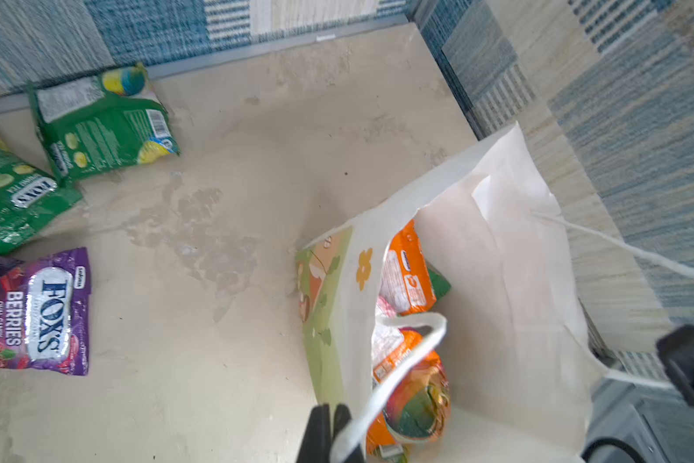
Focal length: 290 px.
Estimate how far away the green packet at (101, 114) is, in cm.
36.2
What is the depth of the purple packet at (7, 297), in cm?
29.0
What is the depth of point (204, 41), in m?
0.466
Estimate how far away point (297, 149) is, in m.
0.462
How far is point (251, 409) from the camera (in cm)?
36.8
